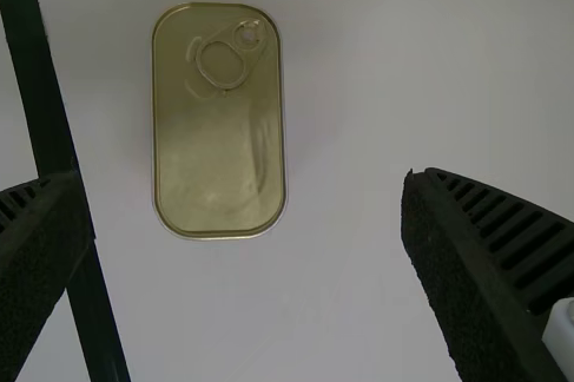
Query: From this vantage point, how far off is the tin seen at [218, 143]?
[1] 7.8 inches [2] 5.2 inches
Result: 1
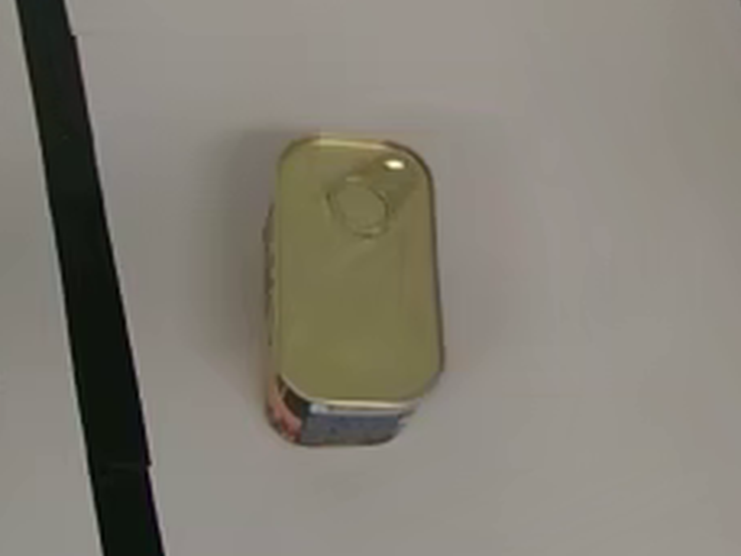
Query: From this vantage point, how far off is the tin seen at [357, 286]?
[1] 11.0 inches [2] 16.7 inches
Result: 2
